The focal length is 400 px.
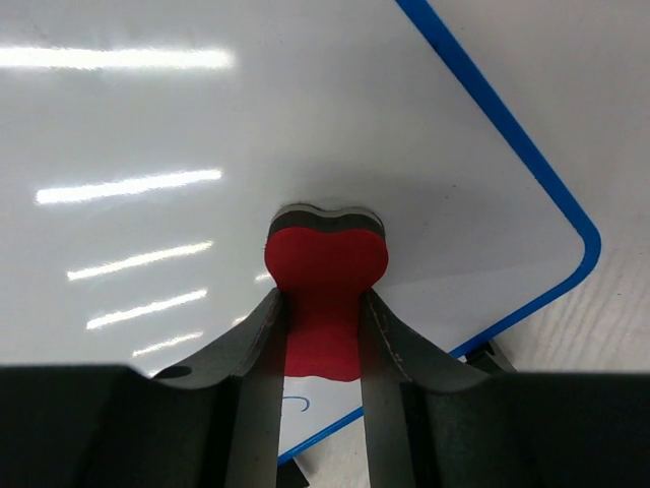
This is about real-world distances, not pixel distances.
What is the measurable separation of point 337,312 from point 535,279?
0.083 metres

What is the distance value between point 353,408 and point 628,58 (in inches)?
7.18

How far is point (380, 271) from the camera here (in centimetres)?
13.3

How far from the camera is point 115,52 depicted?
10.9cm

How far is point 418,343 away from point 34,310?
157 mm

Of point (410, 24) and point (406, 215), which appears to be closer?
point (410, 24)

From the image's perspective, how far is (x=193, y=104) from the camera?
0.116 m

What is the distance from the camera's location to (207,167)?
12.7 cm

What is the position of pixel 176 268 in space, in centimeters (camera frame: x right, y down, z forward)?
(-5.7, 0.7, 15.0)

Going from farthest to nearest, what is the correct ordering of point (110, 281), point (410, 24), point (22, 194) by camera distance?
point (110, 281)
point (22, 194)
point (410, 24)

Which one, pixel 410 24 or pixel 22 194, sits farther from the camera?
pixel 22 194

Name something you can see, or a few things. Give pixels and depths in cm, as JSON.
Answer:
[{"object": "small red eraser", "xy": [325, 276], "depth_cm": 13.3}, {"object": "whiteboard", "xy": [204, 122], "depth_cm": 11.9}]

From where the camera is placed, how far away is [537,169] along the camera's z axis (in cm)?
13.4

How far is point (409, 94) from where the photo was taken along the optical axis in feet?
0.385

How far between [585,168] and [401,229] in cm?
6.8

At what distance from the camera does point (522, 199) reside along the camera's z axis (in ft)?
0.455

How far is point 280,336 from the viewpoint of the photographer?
11.4cm

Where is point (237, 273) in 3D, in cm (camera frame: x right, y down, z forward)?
(-3.4, 0.9, 15.2)
